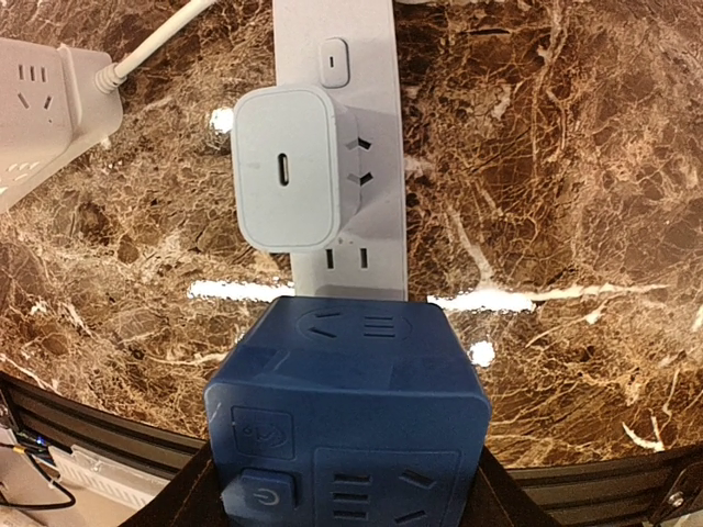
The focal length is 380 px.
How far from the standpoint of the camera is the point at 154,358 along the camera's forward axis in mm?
207

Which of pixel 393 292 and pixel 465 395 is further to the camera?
pixel 393 292

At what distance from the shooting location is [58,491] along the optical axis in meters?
0.311

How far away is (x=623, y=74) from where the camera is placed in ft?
0.393

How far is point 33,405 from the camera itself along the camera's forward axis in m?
0.264

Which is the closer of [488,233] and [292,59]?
[292,59]

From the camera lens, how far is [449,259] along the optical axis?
0.159 m

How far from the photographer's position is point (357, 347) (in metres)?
0.088

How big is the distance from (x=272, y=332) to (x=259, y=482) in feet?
0.124

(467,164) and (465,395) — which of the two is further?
(467,164)

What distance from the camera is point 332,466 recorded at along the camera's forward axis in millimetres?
72

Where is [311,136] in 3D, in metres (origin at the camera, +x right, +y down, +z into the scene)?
(-0.007, -0.031, 0.087)

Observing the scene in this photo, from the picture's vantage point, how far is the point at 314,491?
0.074 metres

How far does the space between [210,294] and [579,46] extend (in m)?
0.212

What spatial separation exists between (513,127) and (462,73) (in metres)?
0.031

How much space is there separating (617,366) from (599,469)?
8.2cm

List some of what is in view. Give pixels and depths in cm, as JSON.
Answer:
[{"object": "blue cube plug", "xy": [346, 379], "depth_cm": 7.3}, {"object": "white charger", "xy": [288, 170], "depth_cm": 9.0}, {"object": "grey strip", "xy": [370, 110], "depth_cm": 12.2}]

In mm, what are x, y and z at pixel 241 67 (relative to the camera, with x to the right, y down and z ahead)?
(-45, -88, 150)
